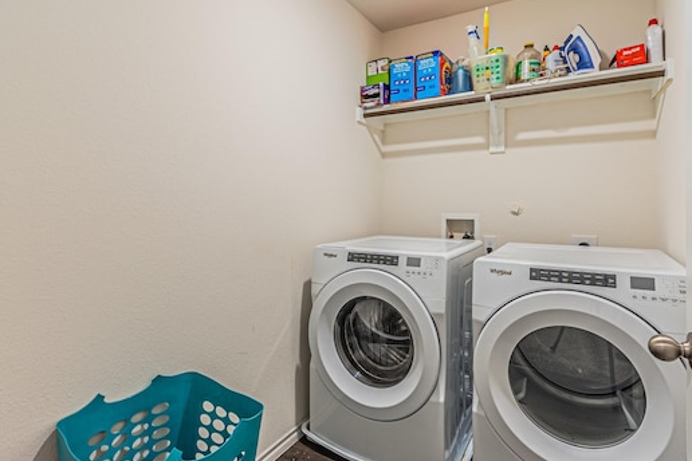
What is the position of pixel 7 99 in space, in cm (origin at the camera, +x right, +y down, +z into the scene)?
(-81, -32, 92)

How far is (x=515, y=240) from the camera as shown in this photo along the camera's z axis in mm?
2113

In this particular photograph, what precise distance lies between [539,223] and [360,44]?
151cm

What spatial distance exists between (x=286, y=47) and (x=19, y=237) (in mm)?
1288

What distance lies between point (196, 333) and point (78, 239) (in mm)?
516

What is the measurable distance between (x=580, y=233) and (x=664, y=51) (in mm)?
897

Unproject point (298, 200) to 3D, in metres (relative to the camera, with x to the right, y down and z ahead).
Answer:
(-0.23, -0.15, 1.85)

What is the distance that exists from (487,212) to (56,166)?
1986mm

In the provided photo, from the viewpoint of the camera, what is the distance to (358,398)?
64.9 inches

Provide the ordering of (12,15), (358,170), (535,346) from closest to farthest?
(12,15), (535,346), (358,170)

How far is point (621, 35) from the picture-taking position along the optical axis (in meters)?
1.84

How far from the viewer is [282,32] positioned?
1.71 metres

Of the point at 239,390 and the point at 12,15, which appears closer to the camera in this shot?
the point at 12,15

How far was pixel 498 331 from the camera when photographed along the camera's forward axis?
1.29m

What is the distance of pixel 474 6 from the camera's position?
2.15m

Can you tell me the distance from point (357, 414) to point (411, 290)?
62cm

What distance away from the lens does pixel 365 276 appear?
1.60 meters

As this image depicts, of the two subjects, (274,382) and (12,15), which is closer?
(12,15)

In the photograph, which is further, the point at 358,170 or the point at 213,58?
the point at 358,170

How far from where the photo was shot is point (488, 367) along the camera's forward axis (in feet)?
4.32

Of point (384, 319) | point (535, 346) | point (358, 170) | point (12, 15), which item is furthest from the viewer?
point (358, 170)

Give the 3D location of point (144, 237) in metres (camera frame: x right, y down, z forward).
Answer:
(-0.64, 0.02, 1.22)

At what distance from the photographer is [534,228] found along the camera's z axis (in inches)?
81.5
